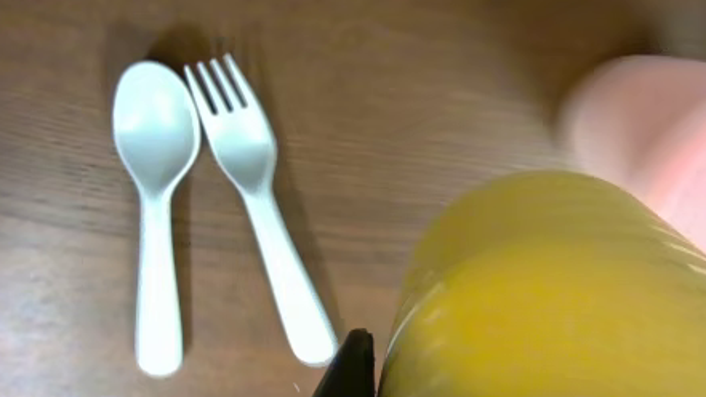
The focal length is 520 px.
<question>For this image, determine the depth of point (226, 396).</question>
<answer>approximately 288 millimetres</answer>
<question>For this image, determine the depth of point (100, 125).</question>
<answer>approximately 217 millimetres</answer>
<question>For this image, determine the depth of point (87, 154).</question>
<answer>approximately 223 millimetres</answer>
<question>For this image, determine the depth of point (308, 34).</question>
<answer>approximately 201 millimetres</answer>
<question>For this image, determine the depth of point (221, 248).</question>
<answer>approximately 245 millimetres</answer>
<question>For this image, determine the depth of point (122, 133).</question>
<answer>approximately 208 millimetres</answer>
